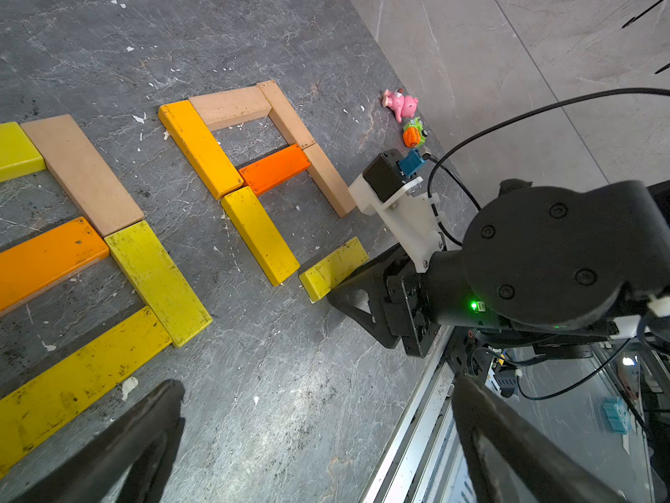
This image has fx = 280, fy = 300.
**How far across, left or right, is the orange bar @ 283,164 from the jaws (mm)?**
39 millimeters left

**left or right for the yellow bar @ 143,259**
left

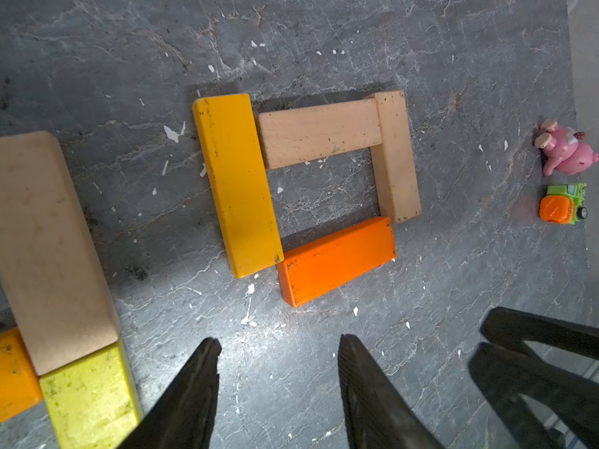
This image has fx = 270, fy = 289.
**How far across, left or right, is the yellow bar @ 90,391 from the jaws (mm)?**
81 millimeters left

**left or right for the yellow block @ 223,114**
left

